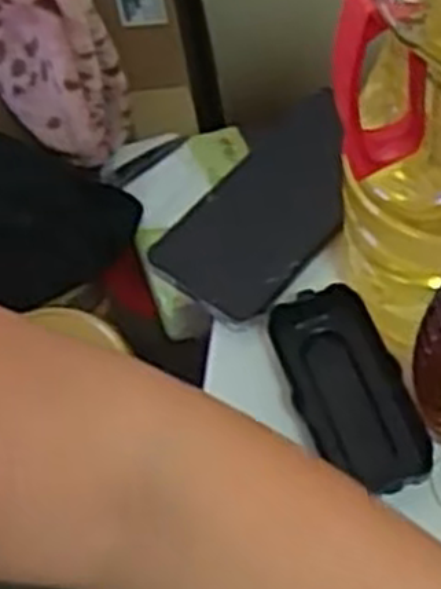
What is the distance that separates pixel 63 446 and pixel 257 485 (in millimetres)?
78

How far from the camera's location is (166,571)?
0.394m

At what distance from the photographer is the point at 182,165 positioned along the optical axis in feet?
2.413

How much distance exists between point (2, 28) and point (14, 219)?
0.419 ft

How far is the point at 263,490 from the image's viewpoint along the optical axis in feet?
1.306

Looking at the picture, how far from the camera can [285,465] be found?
40.5 cm

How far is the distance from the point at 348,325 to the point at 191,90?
27.0 centimetres

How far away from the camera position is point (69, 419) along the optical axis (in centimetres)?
36.2

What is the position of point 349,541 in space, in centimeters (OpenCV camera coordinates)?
(4.9, 9.1, 40.3)

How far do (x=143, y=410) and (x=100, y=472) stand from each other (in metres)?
0.026

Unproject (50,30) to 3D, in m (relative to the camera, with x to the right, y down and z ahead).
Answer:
(-0.105, -0.162, 0.644)

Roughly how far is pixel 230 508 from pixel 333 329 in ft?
0.578

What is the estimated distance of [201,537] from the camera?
0.391 m

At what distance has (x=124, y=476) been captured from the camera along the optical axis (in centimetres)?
37.8

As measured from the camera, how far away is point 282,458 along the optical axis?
40.6cm

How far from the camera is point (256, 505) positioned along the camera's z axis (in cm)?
39.7

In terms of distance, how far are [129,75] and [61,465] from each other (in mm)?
418

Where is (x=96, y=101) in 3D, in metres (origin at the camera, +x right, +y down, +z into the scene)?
(-0.079, -0.123, 0.673)
